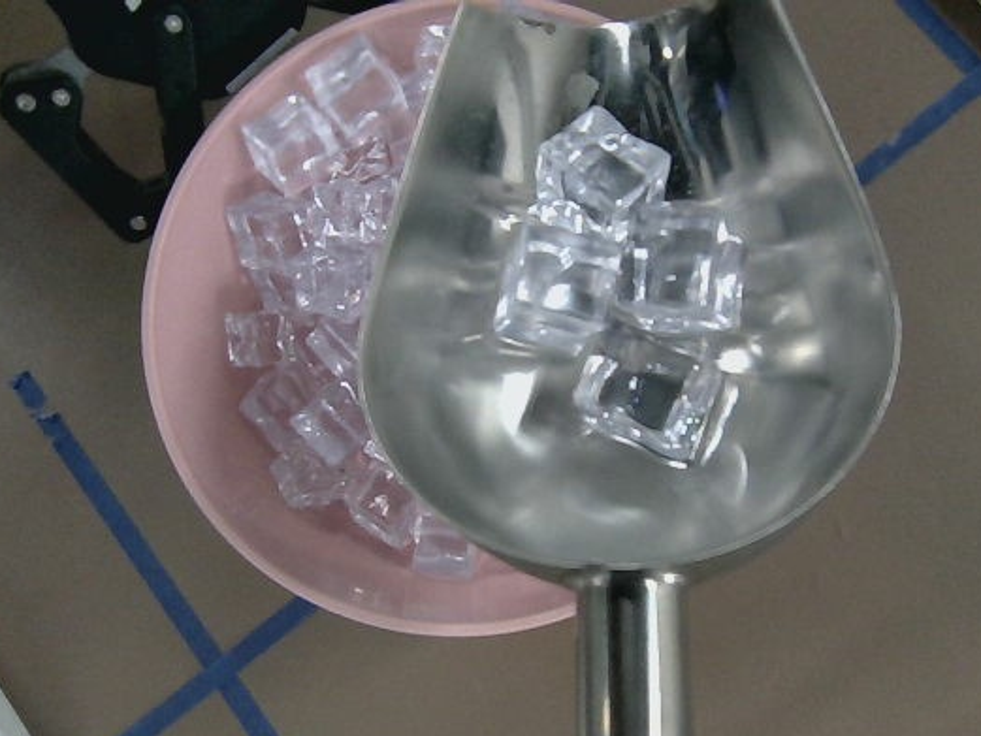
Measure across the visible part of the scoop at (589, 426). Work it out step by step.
True span ~ 7.9 cm
Opposite edges: (362, 364), (827, 492)
Span in pixels = sqrt((827 - 362)**2 + (492 - 364)**2) = 482 px
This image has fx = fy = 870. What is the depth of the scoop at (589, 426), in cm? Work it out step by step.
Distance from the camera = focal length * true span / span in pixels = 870 * 7.9 / 482 = 14.3 cm
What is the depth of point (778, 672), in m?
0.336
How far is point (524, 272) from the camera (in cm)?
15.4
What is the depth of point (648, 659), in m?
0.112
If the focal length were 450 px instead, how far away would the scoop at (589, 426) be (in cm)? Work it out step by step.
Distance from the camera = focal length * true span / span in pixels = 450 * 7.9 / 482 = 7.4 cm
